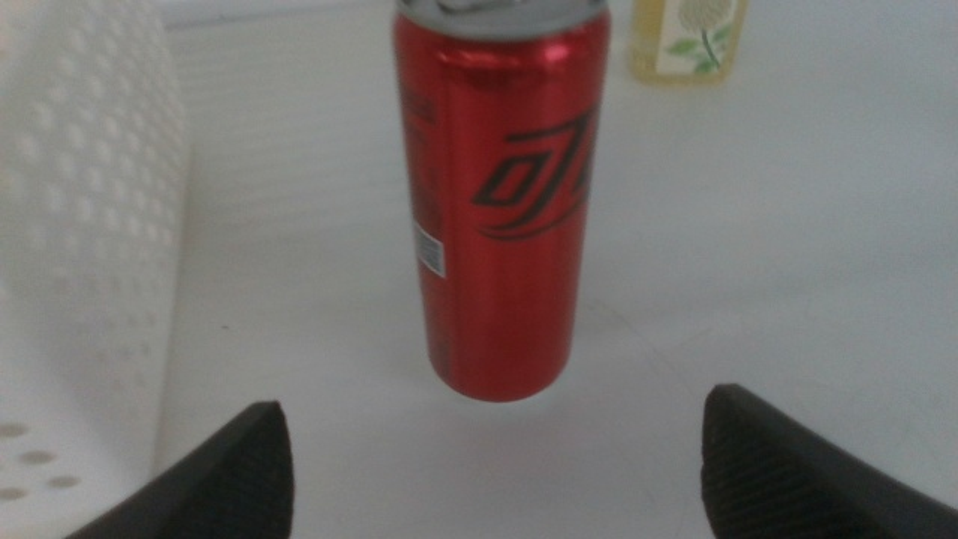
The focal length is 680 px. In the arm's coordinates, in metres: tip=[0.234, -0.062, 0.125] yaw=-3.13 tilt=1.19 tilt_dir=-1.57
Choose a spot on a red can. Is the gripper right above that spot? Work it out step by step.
Red can: at (502, 195)
Spot straight below the gripper: below the image
Error right in the image ≈ 0.003 m
Error up in the image ≈ 0.078 m
Image right, in the arm's axes = (cos(yaw), sin(yaw)) = (cos(-3.13), sin(-3.13)) = (-1.000, -0.012)
Image up, in the arm's axes = (-sin(yaw), cos(yaw)) = (0.012, -1.000)
Move = error right · image right + error up · image up = 0.003 · (-1.000, -0.012) + 0.078 · (0.012, -1.000) = (-0.002, -0.078) m
Goal = tip + move = (0.234, -0.062) + (-0.002, -0.078) = (0.232, -0.140) m
Distance to move = √((-0.002)² + (-0.078)²) = 0.078 m
Lined up (within 0.02 m)? 0.078 ≥ 0.02, so no
